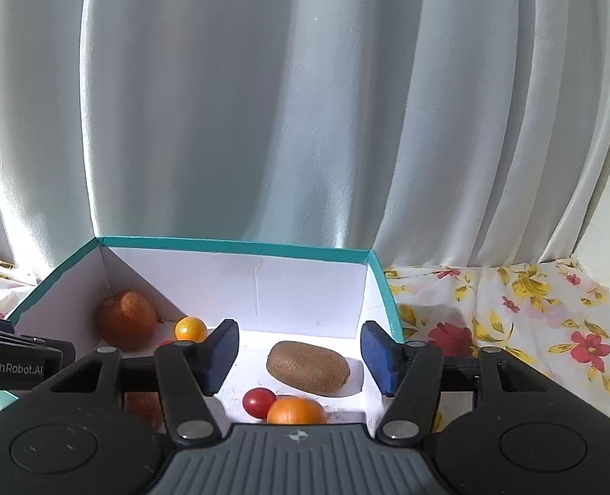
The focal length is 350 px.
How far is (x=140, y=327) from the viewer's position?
0.314m

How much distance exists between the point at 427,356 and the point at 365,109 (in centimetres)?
31.0

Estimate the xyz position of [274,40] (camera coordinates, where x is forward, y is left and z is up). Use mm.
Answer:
(306, 29, 209)

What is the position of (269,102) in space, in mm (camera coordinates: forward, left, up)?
(341, 37, 151)

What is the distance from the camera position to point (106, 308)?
0.314 meters

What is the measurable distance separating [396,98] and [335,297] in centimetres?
22.0

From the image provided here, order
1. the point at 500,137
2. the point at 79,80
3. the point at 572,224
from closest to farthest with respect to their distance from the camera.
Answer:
the point at 79,80
the point at 500,137
the point at 572,224

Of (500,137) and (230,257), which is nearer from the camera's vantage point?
(230,257)

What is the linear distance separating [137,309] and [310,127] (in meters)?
0.258

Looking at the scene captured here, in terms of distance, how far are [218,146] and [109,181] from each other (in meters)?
0.127

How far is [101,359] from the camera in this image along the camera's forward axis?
0.077m

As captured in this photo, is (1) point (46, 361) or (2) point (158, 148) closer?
(1) point (46, 361)

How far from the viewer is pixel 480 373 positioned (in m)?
0.075

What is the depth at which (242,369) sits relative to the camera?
31.8 cm

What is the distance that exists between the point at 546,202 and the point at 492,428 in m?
0.518

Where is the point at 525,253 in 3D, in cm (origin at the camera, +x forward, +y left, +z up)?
(48.6, -36.0, -1.0)

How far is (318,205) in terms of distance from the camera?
40.3 centimetres

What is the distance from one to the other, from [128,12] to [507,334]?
53.4 centimetres

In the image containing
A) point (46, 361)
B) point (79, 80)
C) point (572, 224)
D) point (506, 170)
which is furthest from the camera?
point (572, 224)

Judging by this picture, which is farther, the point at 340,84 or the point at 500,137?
the point at 500,137

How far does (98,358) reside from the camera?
0.254ft

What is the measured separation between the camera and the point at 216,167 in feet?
1.205

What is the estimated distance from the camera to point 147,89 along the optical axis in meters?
0.299
